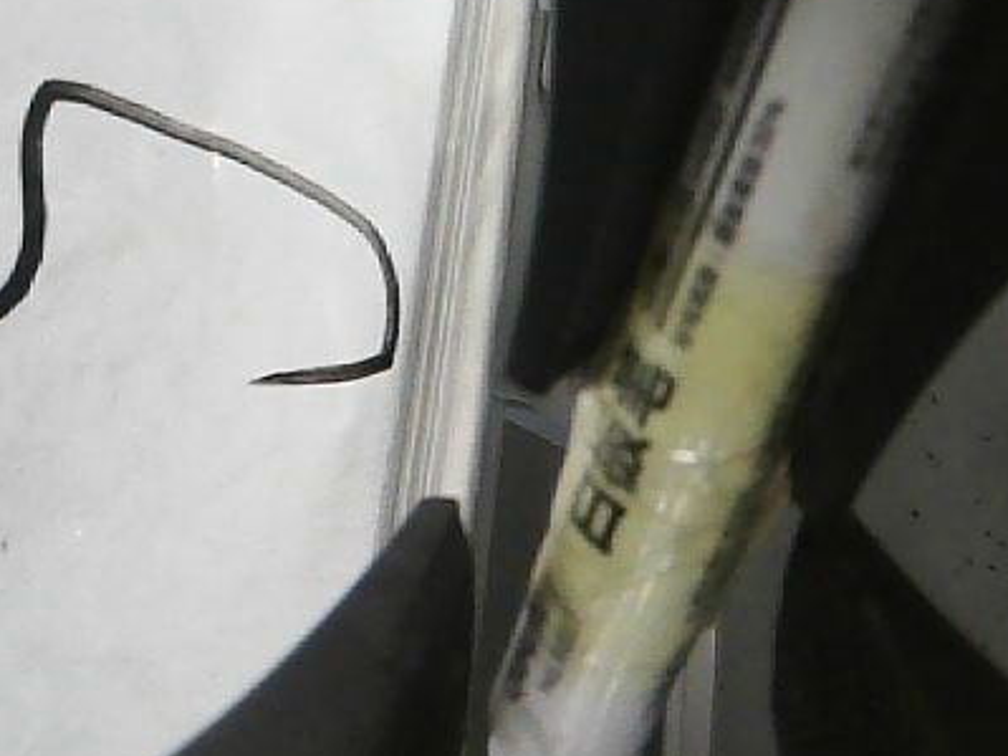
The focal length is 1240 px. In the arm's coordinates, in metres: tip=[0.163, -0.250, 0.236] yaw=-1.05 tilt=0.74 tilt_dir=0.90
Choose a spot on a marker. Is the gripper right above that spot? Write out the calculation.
Marker: pixel (673, 456)
Going straight down, the gripper lands at: (624, 590)
Offset right in the image ≈ 0.010 m
Offset up in the image ≈ 0.009 m
Image right, in the arm's axes = (cos(yaw), sin(yaw)) = (cos(-1.05), sin(-1.05)) = (0.498, -0.867)
Image up, in the arm's axes = (-sin(yaw), cos(yaw)) = (0.867, 0.498)
Move = offset right × image right + offset up × image up = 0.010 × (0.498, -0.867) + 0.009 × (0.867, 0.498) = (0.013, -0.004) m
Goal = tip + move = (0.163, -0.250) + (0.013, -0.004) = (0.176, -0.254) m
Distance to move = √(0.013² + (-0.004)²) = 0.014 m
Lined up (within 0.02 m)? 0.014 < 0.02, so yes
